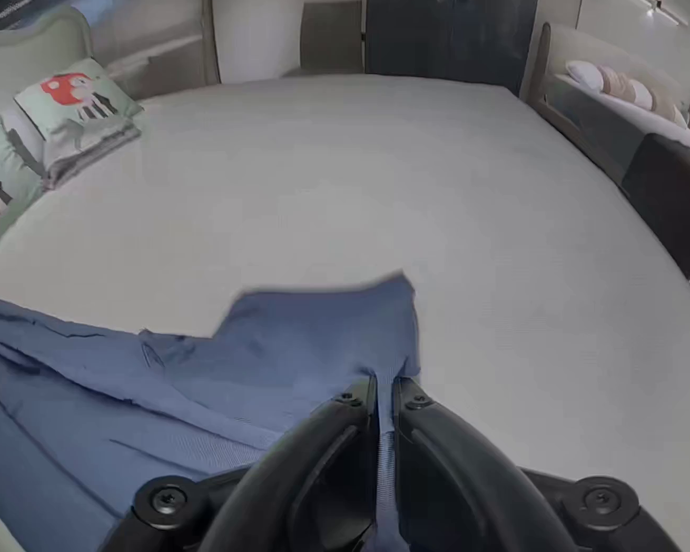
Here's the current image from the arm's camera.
Prompt: Which one is deeper in the image, the spot at <305, 176> or the spot at <137, 265>?
Response: the spot at <305, 176>

Prompt: Please give distance of the spot at <305, 176> from the spot at <226, 223>. (in inches) Roughly is fine.
Response: 6 in

Prompt: what's the real distance the spot at <353, 177> to the spot at <159, 78>
(in inches) Roughly is fine.
Response: 82 in

Prompt: Estimate the distance between the camera and the spot at <226, 223>. (in inches) Roughly is fine.
Response: 15 in

Prompt: Which one is less deep in the scene, the spot at <159, 78> or the spot at <353, 177>?
Response: the spot at <353, 177>

Prompt: Compute the depth of the spot at <523, 451> in camera coordinates. (in inches) Roughly is fine.
Response: 7 in

